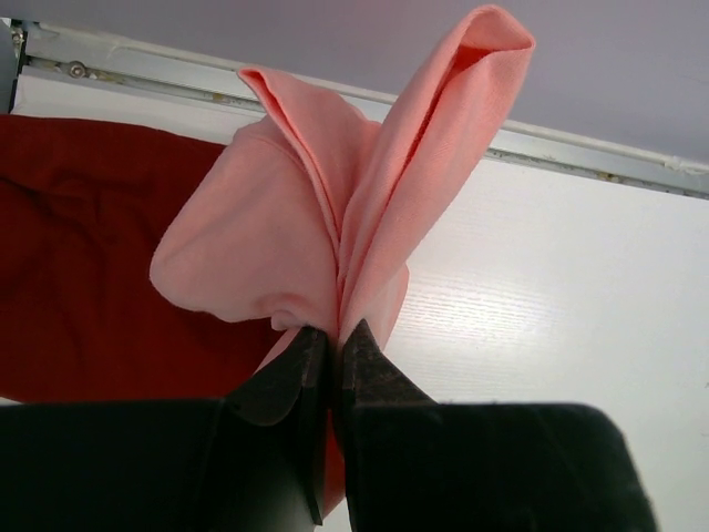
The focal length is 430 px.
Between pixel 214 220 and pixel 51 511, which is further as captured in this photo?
pixel 214 220

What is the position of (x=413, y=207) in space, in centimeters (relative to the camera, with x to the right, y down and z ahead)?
(1.6, -1.9, 12.5)

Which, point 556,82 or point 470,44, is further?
point 556,82

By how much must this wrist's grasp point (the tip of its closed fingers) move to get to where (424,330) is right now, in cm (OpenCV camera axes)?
(6.4, 3.4, 22.4)

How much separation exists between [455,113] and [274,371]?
89 millimetres

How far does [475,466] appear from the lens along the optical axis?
0.101 ft

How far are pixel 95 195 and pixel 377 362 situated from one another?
10.62 inches

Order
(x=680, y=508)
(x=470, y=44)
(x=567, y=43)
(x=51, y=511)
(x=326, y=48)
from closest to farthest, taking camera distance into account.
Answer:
(x=51, y=511)
(x=470, y=44)
(x=567, y=43)
(x=326, y=48)
(x=680, y=508)

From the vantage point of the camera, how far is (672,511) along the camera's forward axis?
0.424 meters

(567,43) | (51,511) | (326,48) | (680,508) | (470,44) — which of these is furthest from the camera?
(680,508)

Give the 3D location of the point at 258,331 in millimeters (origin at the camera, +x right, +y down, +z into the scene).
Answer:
(-73, 44, 319)

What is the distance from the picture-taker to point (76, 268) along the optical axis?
29.0cm

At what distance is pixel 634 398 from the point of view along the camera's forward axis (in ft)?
1.373

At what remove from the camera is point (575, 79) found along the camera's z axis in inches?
12.56

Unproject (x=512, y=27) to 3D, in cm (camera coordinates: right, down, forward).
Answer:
(4.4, -6.9, 12.1)

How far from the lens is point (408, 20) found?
276 millimetres

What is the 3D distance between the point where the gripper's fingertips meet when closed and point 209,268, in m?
0.046

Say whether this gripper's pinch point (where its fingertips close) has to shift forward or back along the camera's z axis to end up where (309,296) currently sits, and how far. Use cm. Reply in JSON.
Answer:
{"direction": "back", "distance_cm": 2.2}

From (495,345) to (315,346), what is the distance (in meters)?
0.314

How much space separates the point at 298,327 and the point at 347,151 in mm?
60

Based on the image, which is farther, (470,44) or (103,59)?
(103,59)

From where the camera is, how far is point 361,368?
0.306 feet

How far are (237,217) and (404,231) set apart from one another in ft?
0.186

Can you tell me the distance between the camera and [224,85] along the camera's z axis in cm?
35.3

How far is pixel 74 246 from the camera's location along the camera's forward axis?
0.289 m

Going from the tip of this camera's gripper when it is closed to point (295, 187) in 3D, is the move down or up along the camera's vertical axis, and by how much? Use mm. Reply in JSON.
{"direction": "up", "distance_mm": 44}

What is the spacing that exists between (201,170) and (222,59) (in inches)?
4.47
